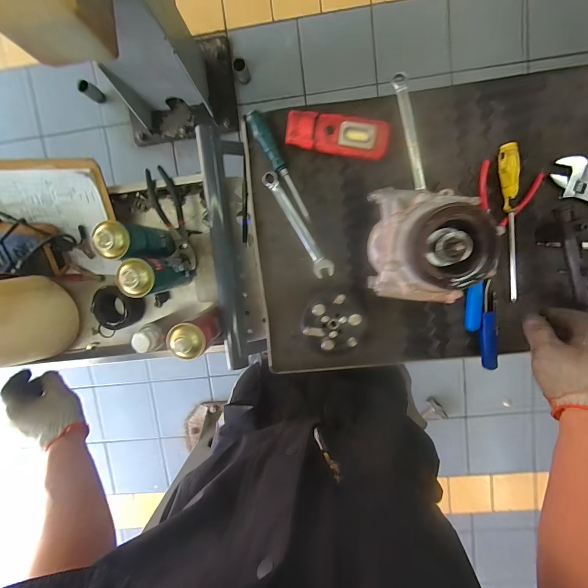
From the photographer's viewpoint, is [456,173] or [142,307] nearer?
[456,173]

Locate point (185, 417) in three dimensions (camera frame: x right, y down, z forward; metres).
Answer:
(-0.530, 0.605, 1.439)

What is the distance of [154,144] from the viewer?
128.9 centimetres

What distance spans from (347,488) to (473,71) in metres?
1.587

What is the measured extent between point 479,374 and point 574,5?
60.16 inches

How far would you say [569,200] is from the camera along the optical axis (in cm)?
47.6

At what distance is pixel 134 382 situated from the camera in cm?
141.8

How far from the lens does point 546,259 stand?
0.502 m

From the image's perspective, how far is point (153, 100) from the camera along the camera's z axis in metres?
1.162

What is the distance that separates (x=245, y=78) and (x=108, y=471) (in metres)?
1.957

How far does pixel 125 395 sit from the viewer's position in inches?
57.51

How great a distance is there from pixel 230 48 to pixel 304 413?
57.82 inches

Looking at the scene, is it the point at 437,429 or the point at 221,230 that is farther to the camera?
the point at 437,429

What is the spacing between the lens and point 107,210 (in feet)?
1.830

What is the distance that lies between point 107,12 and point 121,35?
0.381 m

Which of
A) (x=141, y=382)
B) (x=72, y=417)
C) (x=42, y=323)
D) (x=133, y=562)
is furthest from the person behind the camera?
(x=141, y=382)

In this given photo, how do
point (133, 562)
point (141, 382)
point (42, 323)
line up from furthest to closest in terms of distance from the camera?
point (141, 382) > point (42, 323) > point (133, 562)

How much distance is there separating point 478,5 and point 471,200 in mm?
1406

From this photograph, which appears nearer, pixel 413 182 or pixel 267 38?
pixel 413 182

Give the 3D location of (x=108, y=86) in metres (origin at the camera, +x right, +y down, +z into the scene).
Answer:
(-0.813, -0.907, 1.287)

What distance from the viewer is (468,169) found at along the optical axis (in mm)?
486

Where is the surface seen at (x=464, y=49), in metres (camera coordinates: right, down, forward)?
(0.691, -0.987, 1.191)

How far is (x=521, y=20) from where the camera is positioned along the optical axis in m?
1.172
